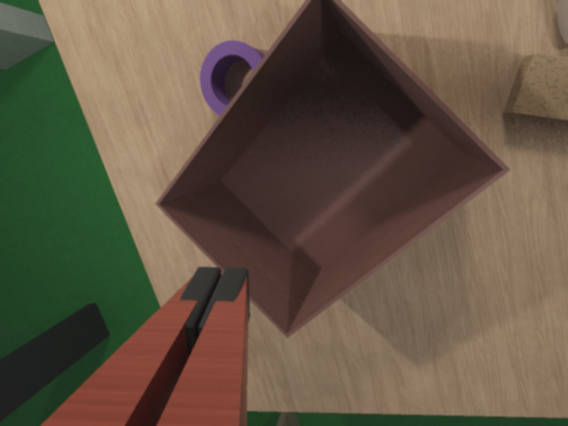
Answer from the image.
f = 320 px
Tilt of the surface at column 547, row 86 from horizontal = 0 degrees
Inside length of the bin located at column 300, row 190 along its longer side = 320 mm
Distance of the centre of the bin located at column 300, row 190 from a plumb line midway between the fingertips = 44 mm
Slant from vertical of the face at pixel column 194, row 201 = 0 degrees
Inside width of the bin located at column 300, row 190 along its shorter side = 250 mm
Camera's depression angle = 67 degrees
